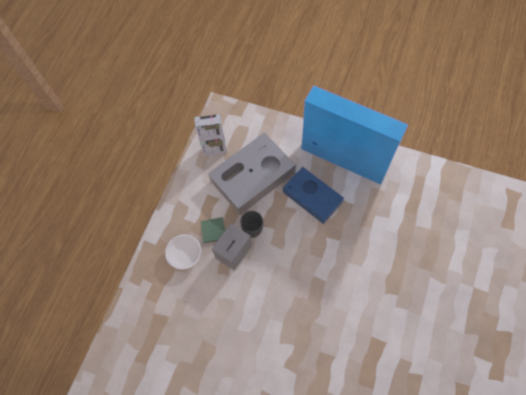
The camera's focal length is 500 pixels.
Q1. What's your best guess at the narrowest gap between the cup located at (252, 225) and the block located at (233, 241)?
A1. 0.6 cm

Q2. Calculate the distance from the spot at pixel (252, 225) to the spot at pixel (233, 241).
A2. 9.6 cm

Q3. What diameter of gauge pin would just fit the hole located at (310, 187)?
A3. 3.7 cm

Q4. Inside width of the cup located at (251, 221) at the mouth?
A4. 4.9 cm

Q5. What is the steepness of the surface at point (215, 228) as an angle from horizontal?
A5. 10 deg

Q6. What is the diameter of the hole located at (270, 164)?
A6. 4.6 cm

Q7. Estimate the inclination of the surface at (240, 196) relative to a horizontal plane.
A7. 0 deg

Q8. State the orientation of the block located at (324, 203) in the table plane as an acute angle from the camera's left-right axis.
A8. 41 deg

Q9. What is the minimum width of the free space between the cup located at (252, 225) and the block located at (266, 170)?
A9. 2.4 cm

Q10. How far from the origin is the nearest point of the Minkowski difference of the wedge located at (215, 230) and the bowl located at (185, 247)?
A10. 1.4 cm

